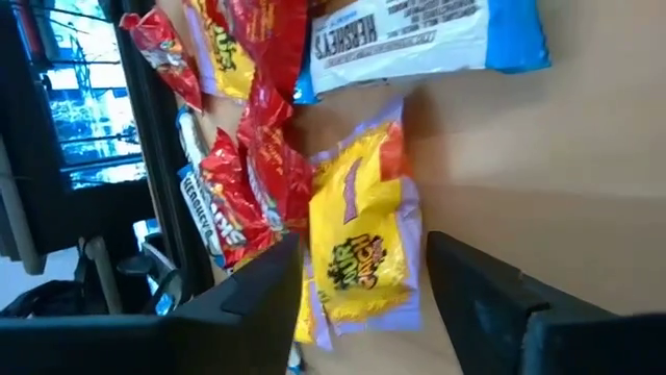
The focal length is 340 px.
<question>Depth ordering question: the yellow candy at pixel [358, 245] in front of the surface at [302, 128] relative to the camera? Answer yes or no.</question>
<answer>Yes.</answer>
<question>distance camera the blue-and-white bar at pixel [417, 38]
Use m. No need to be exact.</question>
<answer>It's 0.10 metres away.</answer>
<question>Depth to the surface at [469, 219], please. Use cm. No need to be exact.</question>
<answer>Close to 11 centimetres.</answer>
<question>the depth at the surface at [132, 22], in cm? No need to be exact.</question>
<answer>23 centimetres.</answer>
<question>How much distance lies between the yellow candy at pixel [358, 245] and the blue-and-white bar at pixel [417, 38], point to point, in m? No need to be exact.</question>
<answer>I get 0.07 metres.</answer>
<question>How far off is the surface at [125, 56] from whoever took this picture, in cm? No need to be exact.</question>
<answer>I'd estimate 30 centimetres.</answer>
